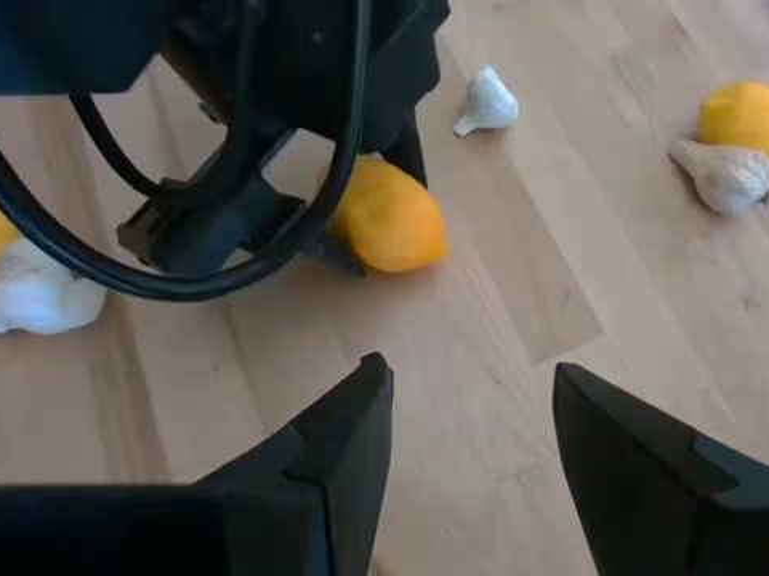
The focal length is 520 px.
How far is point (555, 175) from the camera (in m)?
0.330
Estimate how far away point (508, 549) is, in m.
0.247
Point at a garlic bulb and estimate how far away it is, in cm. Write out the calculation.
Pixel: (728, 168)
Endpoints: (715, 210), (724, 145)
Size in the image = sqrt((724 - 715)**2 + (210 - 145)**2) = 66 px
Physical size ~ 4.0 cm
Depth = focal length * physical size / size in the image = 520 * 4.0 / 66 = 31.5 cm
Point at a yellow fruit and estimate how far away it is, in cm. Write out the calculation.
Pixel: (753, 114)
Endpoints: (746, 147), (759, 84)
Size in the image = sqrt((759 - 746)**2 + (147 - 84)**2) = 64 px
Physical size ~ 4.0 cm
Depth = focal length * physical size / size in the image = 520 * 4.0 / 64 = 32.5 cm
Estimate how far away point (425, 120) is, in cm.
33.2
